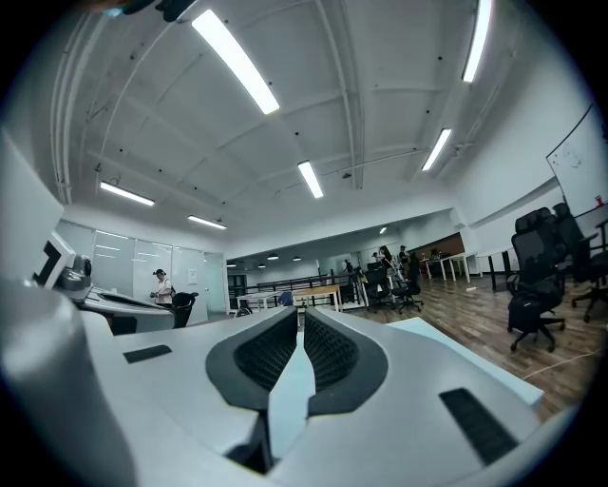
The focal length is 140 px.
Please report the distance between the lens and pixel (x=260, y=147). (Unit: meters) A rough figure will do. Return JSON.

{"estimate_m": 2.5}

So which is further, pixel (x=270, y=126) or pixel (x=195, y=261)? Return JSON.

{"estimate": "pixel (x=195, y=261)"}

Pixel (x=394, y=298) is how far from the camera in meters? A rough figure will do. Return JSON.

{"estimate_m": 3.2}

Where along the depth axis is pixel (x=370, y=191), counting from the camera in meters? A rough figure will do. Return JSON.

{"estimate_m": 3.9}

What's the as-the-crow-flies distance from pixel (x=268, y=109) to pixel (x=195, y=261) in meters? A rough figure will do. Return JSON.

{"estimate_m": 4.7}

